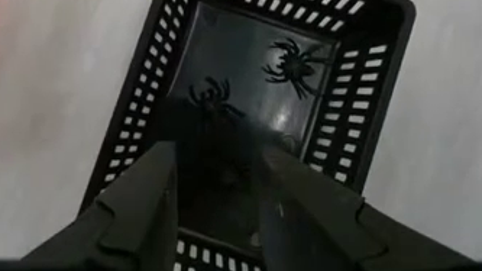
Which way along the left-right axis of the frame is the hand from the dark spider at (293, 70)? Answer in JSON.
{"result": "left"}

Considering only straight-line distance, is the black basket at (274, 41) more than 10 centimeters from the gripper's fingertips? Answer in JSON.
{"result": true}

